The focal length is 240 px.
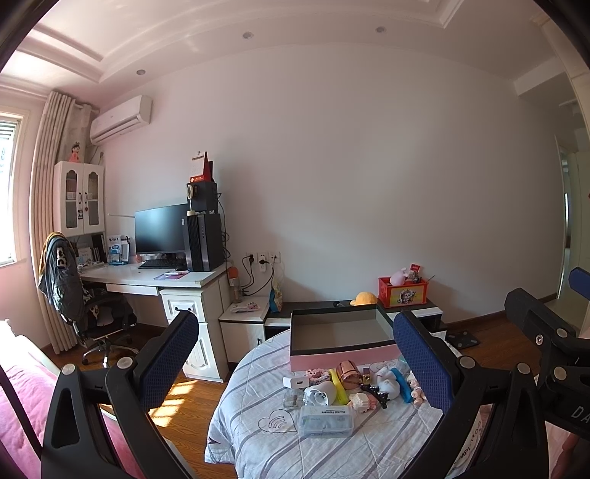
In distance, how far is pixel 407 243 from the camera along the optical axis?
5.382ft

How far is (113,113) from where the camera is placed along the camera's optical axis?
156.0 centimetres

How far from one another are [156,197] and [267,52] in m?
1.62

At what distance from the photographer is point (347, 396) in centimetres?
38.4

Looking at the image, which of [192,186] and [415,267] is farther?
[415,267]

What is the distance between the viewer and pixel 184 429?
845 millimetres

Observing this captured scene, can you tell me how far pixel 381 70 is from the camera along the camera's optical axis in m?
1.52

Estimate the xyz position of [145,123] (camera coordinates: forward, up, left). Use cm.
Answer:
(168.7, 110.7, 140.5)

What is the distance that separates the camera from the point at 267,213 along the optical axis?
169.9cm

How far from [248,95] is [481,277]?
8.345 feet

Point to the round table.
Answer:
(261, 450)

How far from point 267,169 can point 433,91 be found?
1.64m

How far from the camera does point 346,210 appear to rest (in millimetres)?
1656

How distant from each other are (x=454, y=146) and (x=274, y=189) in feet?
5.12

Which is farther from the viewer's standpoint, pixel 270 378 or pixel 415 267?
pixel 415 267

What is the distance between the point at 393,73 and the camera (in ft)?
4.96

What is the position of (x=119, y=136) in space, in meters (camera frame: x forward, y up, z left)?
(1.750, 1.084, 1.815)

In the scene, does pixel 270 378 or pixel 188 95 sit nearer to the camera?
pixel 270 378
